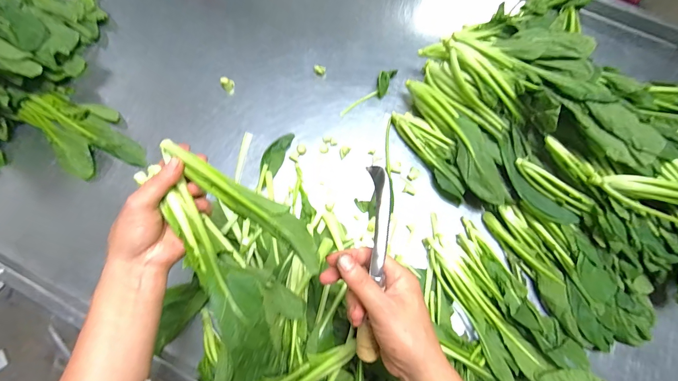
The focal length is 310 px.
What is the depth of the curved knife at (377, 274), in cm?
29.8
